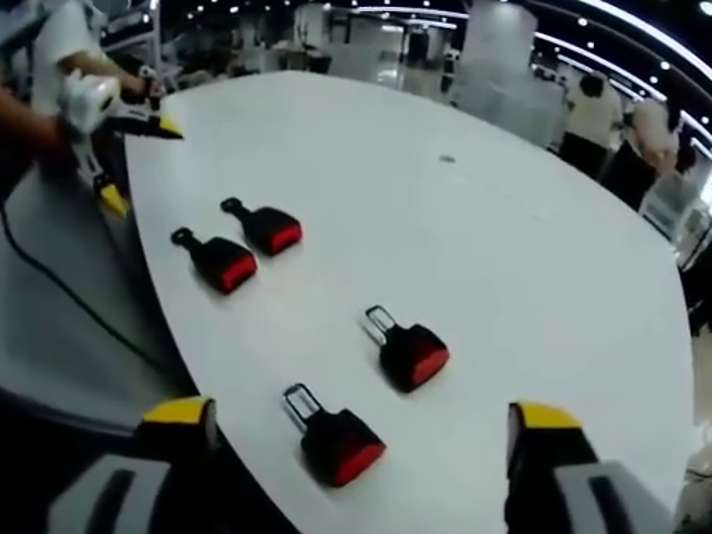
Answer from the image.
- Range to the spot at (285, 422)? Answer in a sentence.
- It's roughly 8.2 in from the lens.
- Say how far the spot at (285, 422) is from the spot at (442, 455). Answer in a sentence.
- I'd say 5.2 in.
- Could you estimate how far the spot at (406, 102) is from the camera? Tell me briefly.
- 41.5 in or so.
- Distance from camera: which is greater, the spot at (180, 202) or the spot at (366, 355)? Answer in a sentence.
- It would be the spot at (180, 202).
- What depth does the camera see the spot at (442, 455) at? Tell me briefly.
- Approximately 7.8 in.
